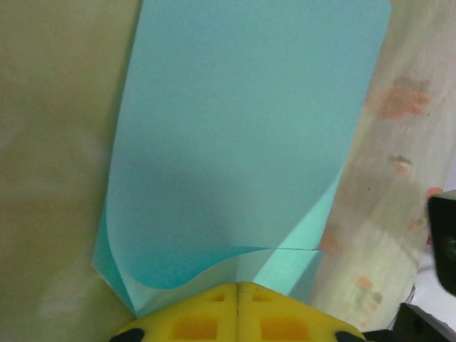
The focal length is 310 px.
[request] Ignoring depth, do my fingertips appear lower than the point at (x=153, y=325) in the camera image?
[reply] No
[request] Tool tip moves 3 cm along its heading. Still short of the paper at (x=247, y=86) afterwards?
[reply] No
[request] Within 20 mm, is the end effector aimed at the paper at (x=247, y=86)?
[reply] No
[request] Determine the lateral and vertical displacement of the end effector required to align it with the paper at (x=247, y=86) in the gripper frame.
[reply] 0.2 cm right; 5.6 cm up
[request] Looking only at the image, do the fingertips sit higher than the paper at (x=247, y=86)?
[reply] No
